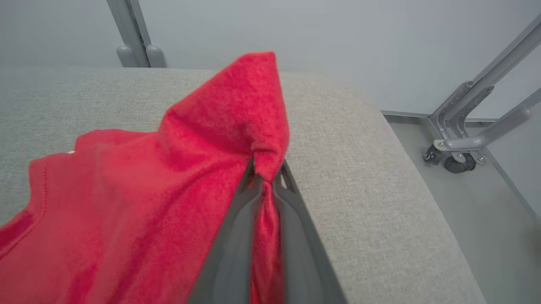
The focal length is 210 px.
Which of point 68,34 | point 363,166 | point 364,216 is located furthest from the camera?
point 68,34

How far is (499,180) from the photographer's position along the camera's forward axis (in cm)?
65.9

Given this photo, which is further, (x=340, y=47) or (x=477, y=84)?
(x=477, y=84)

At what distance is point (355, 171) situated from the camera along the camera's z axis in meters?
0.216

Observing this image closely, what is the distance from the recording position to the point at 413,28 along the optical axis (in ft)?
1.681

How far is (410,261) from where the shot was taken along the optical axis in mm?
172

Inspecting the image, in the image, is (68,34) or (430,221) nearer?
(430,221)

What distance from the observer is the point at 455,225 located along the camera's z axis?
1.829 feet

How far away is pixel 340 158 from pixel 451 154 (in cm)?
68.3

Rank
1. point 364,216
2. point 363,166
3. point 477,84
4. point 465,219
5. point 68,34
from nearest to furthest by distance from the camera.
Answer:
point 364,216
point 363,166
point 68,34
point 465,219
point 477,84

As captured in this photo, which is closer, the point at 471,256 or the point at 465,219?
the point at 471,256

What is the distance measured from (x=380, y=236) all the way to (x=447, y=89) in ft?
2.423

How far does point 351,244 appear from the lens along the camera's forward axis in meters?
0.170

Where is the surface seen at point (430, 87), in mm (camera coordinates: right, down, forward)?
(527, -204, 652)

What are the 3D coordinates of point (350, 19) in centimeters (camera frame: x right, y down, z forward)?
(19.9, -31.7, 49.0)

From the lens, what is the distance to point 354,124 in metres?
0.262

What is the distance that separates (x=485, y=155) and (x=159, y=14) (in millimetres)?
1071

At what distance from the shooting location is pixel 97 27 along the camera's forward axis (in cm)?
45.0

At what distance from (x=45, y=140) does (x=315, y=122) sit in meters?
0.274

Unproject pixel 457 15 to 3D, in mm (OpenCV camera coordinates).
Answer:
(474, -338, 487)

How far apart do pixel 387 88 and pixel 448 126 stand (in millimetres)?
304

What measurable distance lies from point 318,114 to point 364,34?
407 mm

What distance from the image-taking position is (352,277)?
15.5cm
